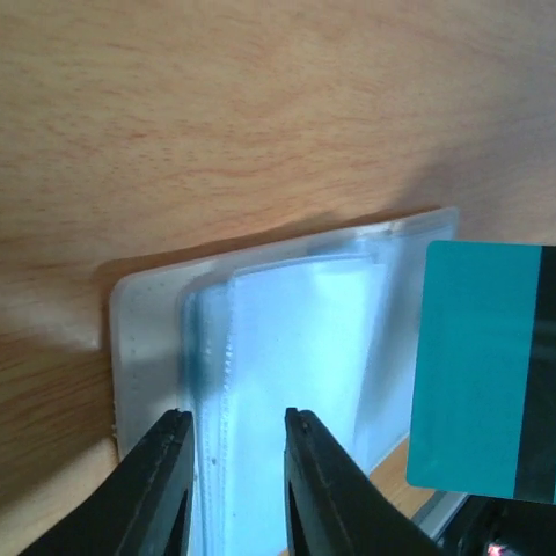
**Question:** What is the lateral distance, with direction, from the gripper tips to the thin credit card?
**Answer:** 8.5 cm to the right.

**Question:** How far must I push the gripper forward so the fingertips line up with the thin credit card?
**Answer:** ~4.4 cm.

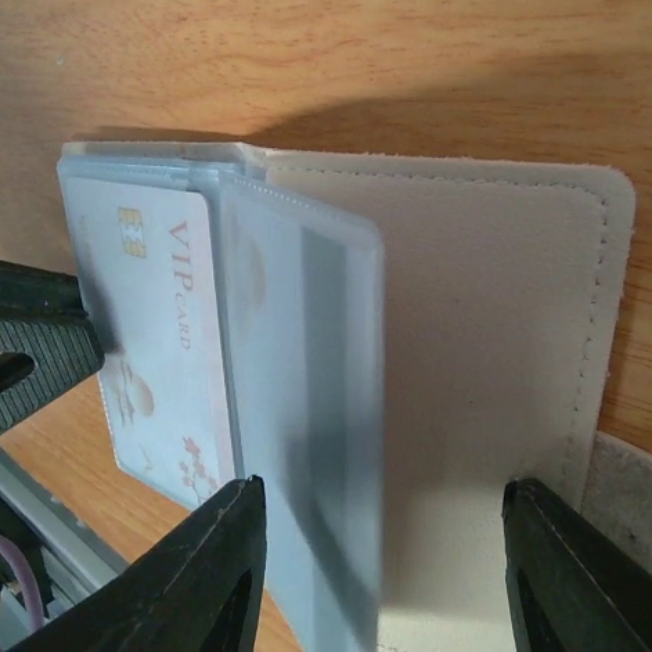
**Question:** What is the lateral distance, with direction, from the gripper tips to the white card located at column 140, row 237?
**Answer:** 5.5 cm to the left.

**Question:** How far must I push the gripper forward so the fingertips line up with the white card?
**Answer:** ~4.6 cm.

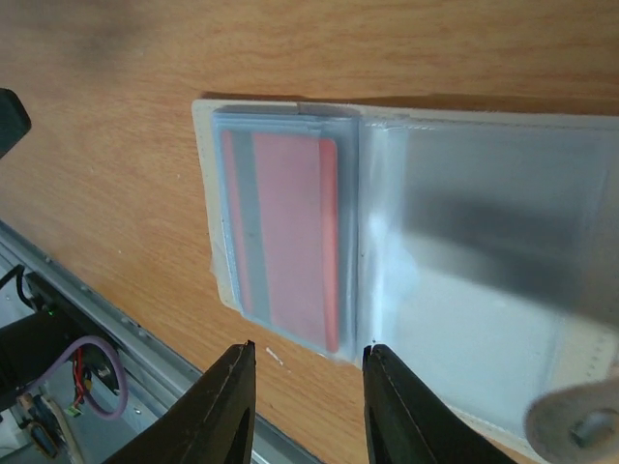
**Question:** What is the lateral distance, with direction, from the gripper tips to the thin credit card located at column 280, row 174?
**Answer:** 1.0 cm to the left.

**Question:** How far must I push the gripper forward so the fingertips line up with the thin credit card located at column 280, row 174?
**Answer:** ~6.1 cm.

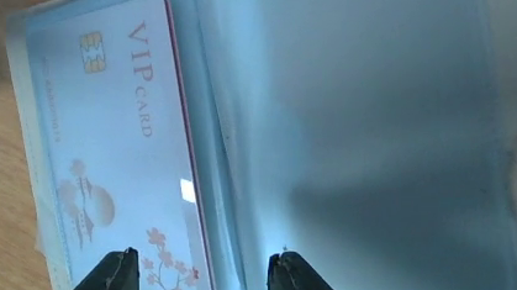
**Question:** What is the lateral distance, with direction, from the gripper tips to the card holder located at column 374, row 37?
**Answer:** 3.6 cm to the right.

**Question:** How far must I push the gripper forward so the fingertips line up with the white card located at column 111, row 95?
**Answer:** ~5.5 cm.

